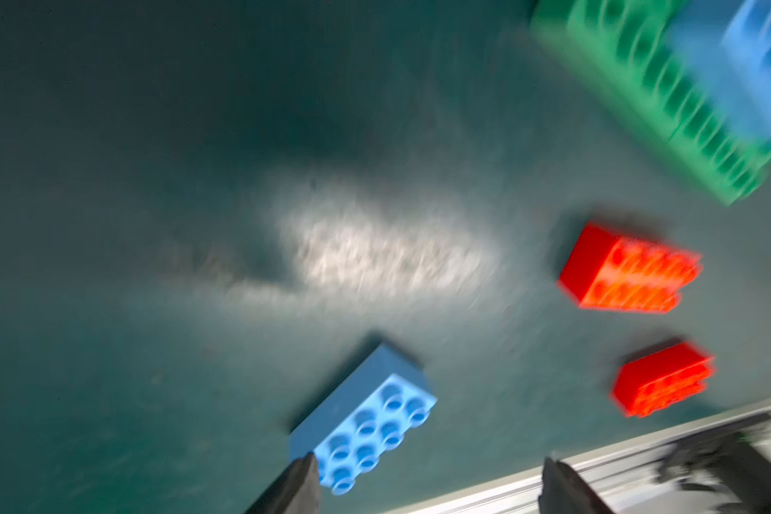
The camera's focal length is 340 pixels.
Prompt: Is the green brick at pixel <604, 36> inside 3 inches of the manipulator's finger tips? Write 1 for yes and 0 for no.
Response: 0

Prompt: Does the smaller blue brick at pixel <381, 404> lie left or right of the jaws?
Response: Left.

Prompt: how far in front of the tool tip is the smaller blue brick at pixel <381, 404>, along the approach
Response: 4.3 centimeters.

